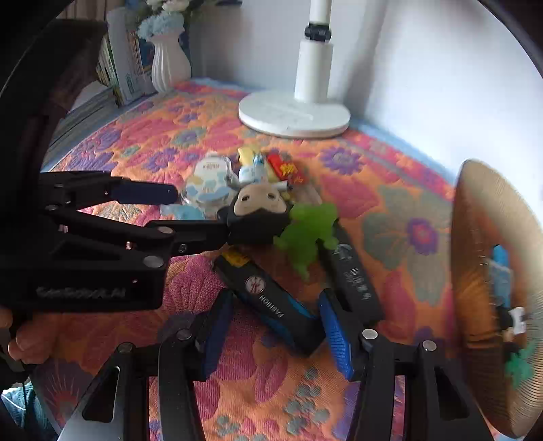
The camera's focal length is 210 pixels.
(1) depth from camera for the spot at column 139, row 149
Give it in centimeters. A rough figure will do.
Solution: 21 centimeters from the camera.
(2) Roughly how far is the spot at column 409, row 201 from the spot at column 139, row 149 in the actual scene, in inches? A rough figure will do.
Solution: Just about 13 inches.
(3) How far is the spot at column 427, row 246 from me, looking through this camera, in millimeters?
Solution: 151 millimeters.
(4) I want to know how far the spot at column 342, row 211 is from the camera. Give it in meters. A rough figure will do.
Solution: Looks like 0.17 meters.
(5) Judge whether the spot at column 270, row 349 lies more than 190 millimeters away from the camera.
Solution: No
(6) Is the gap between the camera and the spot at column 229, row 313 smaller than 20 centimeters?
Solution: Yes
